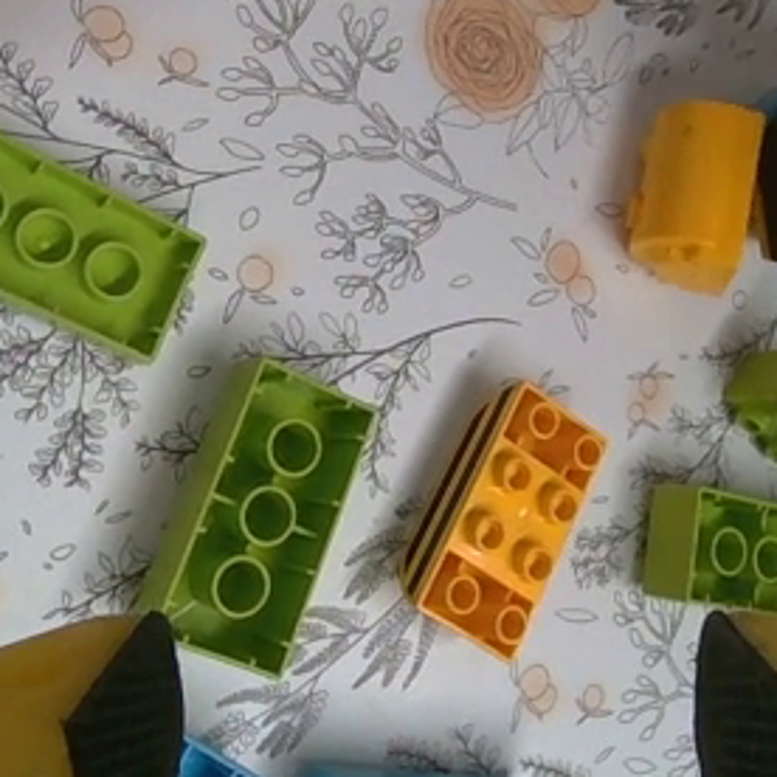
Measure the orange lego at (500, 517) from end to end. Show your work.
True size ≈ 6.1 cm
Endpoints: (450, 626), (554, 404)
Size in the image = √((554 - 450)² + (626 - 404)²) = 245 px
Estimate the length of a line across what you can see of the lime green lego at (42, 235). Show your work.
True size ≈ 3.1 cm
Endpoints: (9, 302), (73, 173)
Size in the image = √((73 - 9)² + (302 - 173)²) = 144 px
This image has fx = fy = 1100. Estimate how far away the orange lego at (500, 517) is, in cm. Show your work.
Distance = focal length × true size / size in the image = 1100 × 6.1 / 245 = 27.4 cm
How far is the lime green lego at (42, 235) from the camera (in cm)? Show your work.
Distance = focal length × true size / size in the image = 1100 × 3.1 / 144 = 23.7 cm
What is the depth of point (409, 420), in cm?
28.6
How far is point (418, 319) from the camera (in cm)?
29.2
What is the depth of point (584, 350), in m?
0.316
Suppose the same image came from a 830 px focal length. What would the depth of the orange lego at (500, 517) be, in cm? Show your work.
Distance = focal length × true size / size in the image = 830 × 6.1 / 245 = 20.7 cm
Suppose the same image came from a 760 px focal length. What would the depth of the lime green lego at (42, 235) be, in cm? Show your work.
Distance = focal length × true size / size in the image = 760 × 3.1 / 144 = 16.4 cm
